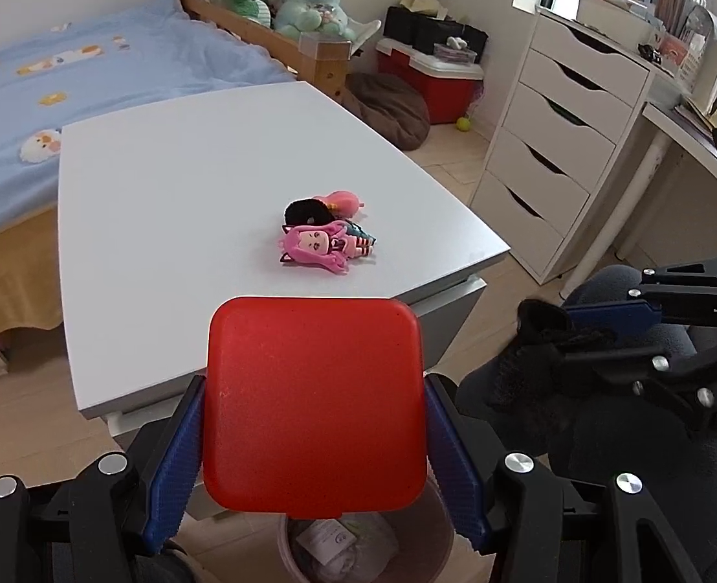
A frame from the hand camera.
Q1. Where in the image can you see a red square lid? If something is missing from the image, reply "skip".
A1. (314, 405)

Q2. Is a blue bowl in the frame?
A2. No.

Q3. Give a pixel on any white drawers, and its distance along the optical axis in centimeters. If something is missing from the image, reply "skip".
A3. (551, 140), 90.1 cm

